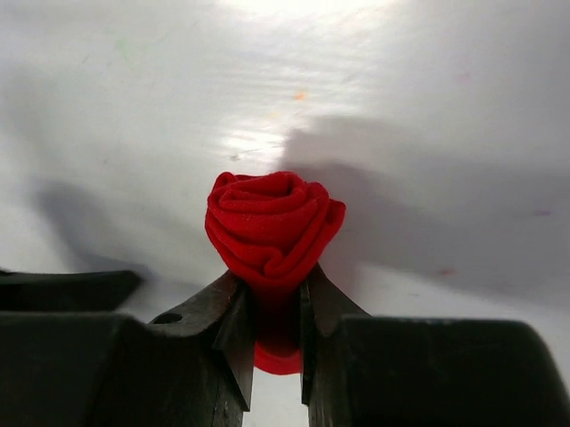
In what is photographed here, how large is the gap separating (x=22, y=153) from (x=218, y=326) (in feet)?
0.758

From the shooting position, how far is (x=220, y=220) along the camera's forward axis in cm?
11.4

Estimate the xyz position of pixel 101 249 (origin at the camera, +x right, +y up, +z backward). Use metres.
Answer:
(-0.130, -0.026, -0.237)

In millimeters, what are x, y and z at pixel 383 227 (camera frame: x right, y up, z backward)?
(38, -7, -147)

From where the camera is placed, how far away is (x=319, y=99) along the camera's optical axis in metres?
0.135

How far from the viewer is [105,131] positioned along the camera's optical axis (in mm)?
187

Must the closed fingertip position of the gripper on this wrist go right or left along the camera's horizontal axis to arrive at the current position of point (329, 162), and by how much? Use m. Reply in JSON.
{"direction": "right", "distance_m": 0.021}

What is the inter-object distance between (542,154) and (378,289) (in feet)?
0.276

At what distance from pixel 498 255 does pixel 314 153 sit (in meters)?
0.082

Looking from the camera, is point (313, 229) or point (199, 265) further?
point (199, 265)

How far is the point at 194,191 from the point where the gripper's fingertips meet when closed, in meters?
0.062

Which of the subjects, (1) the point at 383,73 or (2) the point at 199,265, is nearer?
(1) the point at 383,73

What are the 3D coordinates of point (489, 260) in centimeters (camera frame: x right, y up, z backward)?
(7.7, -1.9, -13.5)

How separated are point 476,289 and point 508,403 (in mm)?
128

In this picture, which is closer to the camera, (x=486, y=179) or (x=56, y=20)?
(x=486, y=179)

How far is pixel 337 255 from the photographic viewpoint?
0.163 m

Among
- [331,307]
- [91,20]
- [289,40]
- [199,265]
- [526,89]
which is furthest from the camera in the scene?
[199,265]

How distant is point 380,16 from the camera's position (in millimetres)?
115

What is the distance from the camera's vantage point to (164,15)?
145mm

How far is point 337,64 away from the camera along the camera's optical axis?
0.127 meters

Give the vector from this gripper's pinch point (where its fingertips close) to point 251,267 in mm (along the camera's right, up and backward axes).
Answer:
(-7, 1, 39)

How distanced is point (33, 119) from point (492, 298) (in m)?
0.261

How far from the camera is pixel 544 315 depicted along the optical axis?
5.35 inches

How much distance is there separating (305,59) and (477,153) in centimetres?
7.1

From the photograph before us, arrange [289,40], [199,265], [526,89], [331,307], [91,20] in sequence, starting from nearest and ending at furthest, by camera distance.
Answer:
1. [331,307]
2. [526,89]
3. [289,40]
4. [91,20]
5. [199,265]

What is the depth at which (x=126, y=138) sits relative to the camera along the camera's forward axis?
0.601 feet

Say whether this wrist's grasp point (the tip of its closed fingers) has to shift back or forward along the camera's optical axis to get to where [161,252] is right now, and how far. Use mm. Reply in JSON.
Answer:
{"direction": "forward", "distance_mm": 63}
